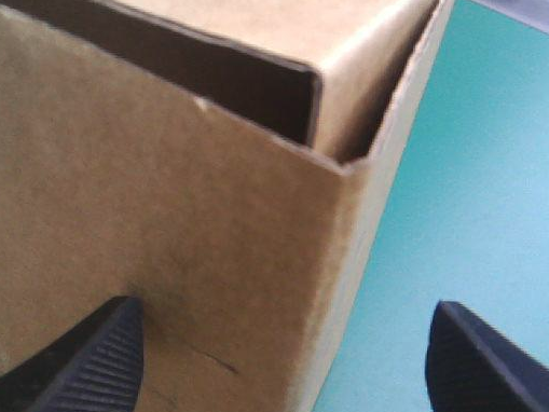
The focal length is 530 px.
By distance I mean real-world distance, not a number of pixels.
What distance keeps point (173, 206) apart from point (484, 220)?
248 mm

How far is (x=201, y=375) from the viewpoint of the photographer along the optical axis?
128 millimetres

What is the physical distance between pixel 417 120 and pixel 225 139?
292 millimetres

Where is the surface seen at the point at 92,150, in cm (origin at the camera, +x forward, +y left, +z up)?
(10.6, 3.6, 1.1)

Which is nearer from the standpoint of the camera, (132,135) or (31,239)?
(132,135)

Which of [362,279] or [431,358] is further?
[362,279]

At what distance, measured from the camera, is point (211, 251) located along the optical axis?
0.339 feet

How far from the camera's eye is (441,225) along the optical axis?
0.996 feet

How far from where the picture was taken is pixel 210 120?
8.7cm

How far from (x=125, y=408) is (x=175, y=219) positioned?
0.041 meters

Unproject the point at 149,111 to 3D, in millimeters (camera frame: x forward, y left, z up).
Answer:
(93, 22, 16)

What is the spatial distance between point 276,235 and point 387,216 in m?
0.223

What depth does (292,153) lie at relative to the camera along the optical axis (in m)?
0.082

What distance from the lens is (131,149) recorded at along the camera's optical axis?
10.0 cm

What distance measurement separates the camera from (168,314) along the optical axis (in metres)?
0.122

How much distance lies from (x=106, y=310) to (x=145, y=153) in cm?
3.4

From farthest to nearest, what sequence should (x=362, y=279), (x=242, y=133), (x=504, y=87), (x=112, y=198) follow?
1. (x=504, y=87)
2. (x=362, y=279)
3. (x=112, y=198)
4. (x=242, y=133)

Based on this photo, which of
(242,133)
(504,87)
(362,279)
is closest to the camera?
(242,133)

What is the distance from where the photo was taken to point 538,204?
0.314 metres

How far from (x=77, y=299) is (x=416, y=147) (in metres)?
0.254

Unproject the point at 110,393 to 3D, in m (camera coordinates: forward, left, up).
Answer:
(0.103, 0.031, -0.035)

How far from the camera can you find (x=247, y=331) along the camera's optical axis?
0.363 feet

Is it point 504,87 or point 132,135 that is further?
point 504,87
